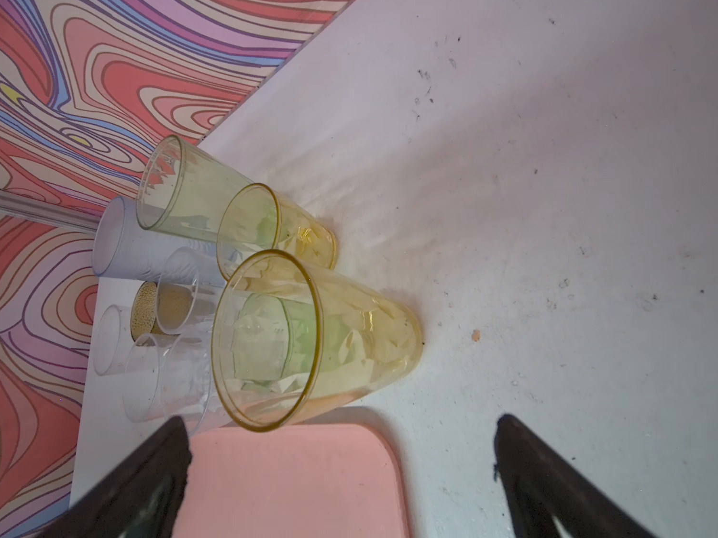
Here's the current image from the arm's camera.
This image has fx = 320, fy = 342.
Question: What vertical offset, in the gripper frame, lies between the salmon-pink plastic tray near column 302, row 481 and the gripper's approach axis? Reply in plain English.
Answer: 218mm down in the wrist view.

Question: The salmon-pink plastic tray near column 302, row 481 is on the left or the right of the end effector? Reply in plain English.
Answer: Left for the salmon-pink plastic tray near column 302, row 481.

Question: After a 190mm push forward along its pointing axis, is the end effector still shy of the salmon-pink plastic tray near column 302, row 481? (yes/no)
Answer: No

